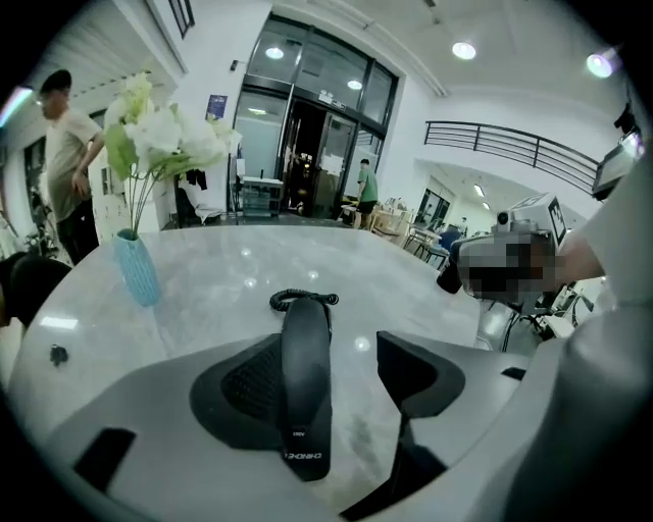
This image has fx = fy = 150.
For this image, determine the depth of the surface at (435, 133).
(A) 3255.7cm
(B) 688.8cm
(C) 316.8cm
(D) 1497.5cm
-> (C) 316.8cm
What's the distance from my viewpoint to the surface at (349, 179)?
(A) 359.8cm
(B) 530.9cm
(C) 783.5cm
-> (A) 359.8cm
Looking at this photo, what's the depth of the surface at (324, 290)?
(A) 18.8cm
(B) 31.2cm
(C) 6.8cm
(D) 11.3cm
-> (B) 31.2cm
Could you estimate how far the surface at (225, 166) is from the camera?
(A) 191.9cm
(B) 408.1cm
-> (A) 191.9cm
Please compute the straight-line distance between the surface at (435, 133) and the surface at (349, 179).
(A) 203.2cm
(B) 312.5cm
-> (B) 312.5cm
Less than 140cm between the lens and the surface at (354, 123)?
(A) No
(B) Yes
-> (A) No
